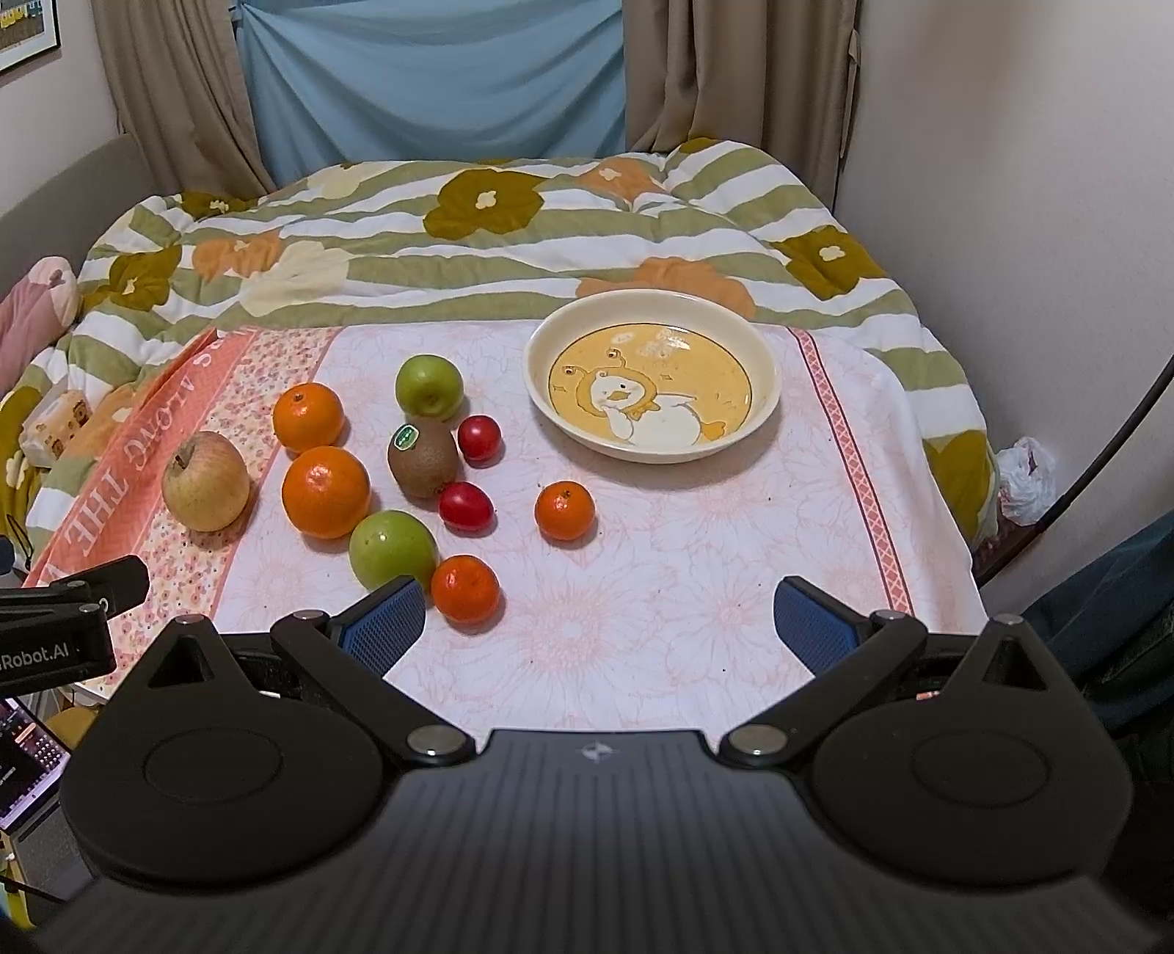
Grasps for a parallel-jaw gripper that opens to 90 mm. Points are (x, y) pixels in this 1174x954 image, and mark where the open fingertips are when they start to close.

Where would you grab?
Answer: [[165, 525], [249, 449]]

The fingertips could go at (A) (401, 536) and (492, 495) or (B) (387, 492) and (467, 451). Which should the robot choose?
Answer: B

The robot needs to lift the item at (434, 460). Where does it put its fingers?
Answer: [[387, 499], [475, 455]]

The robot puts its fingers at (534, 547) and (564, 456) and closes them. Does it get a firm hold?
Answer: No

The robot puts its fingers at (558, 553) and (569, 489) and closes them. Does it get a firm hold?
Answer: Yes

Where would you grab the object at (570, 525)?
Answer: [[521, 522], [609, 517]]

